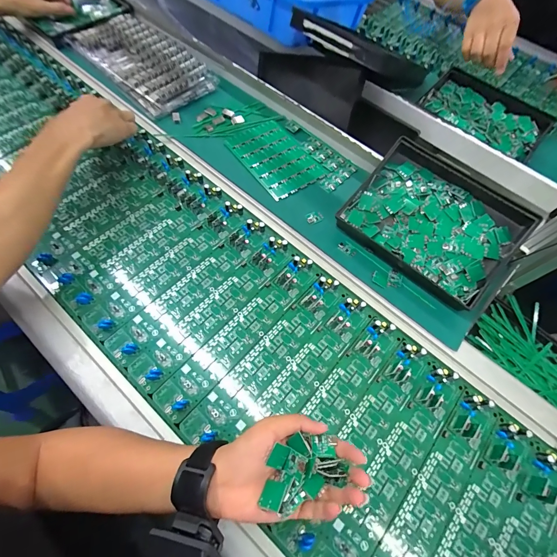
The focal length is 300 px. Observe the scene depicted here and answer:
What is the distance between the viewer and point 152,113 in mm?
579

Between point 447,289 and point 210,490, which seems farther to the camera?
point 447,289

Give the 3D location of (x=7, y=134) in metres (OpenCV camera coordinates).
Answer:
(-0.489, -0.259, 0.539)

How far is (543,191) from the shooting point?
0.542 m

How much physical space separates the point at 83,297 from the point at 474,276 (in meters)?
0.544

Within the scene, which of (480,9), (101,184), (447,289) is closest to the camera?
(447,289)

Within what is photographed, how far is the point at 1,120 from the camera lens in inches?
22.13

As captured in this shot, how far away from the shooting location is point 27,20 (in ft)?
2.244

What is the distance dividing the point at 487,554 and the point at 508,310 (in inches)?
15.04

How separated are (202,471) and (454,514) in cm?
29.1

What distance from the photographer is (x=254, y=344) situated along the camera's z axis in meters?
0.404

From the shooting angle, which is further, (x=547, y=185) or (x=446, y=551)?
(x=547, y=185)

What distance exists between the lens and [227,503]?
25.0 cm

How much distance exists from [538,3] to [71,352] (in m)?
1.252

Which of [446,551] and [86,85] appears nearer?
[446,551]

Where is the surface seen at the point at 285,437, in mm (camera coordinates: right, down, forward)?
(7, 151, 285)

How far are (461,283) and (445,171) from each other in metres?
0.179

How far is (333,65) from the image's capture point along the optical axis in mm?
635

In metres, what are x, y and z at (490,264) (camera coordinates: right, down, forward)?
(0.308, -0.020, 0.450)

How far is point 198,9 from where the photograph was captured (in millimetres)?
802

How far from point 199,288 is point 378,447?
0.309m

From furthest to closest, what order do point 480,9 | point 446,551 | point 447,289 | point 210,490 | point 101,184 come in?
point 480,9 → point 101,184 → point 447,289 → point 446,551 → point 210,490

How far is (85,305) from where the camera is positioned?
16.07 inches
